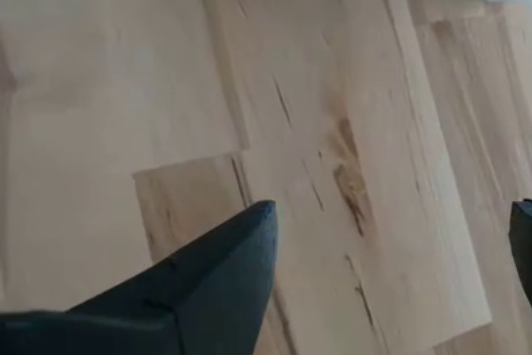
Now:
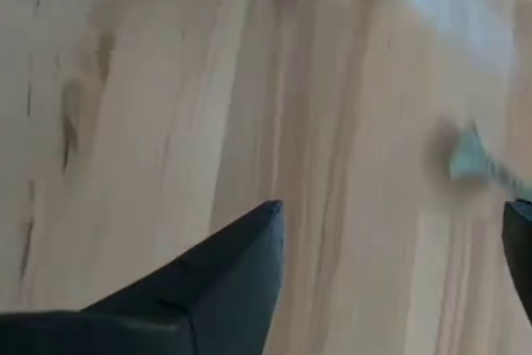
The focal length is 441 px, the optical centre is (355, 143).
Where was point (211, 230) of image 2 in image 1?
[472, 237]
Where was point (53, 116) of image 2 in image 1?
[337, 199]
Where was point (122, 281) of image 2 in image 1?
[433, 301]
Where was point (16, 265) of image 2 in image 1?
[365, 319]
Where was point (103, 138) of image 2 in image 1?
[375, 200]
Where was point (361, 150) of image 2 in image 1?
out of view
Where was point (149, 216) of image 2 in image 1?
[429, 246]
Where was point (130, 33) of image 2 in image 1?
[356, 110]
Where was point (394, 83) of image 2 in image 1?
out of view
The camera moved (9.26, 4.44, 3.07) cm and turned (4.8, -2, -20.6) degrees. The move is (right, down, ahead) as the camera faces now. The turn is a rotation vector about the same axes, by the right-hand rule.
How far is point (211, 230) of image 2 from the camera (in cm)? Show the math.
Same point in image 1: (472, 237)
Lens distortion: small
Corrected for the turn = (472, 237) rotated by (-4.8, 2, 20.6) degrees = (443, 316)
Disparity in x = 443 - 211 = 232 px
Pixels from centre = 443 - 355 = 88 px
Depth = (focal length * move right - pixels from centre * move ahead) / disparity = (441 * 9.26 - 88 * 3.07) / 232 = (4083.66 - 270.16) / 232 = 3813.5 / 232 = 16.4 cm
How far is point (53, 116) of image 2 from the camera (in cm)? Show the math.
Same point in image 1: (337, 199)
Lens distortion: small
Corrected for the turn = (337, 199) rotated by (-4.8, 2, 20.6) degrees = (327, 229)
Disparity in x = 327 - 53 = 274 px
Pixels from centre = 327 - 355 = -28 px
Depth = (focal length * move right - pixels from centre * move ahead) / disparity = (441 * 9.26 - (-28) * 3.07) / 274 = (4083.66 - (-85.96)) / 274 = 4169.62 / 274 = 15.2 cm
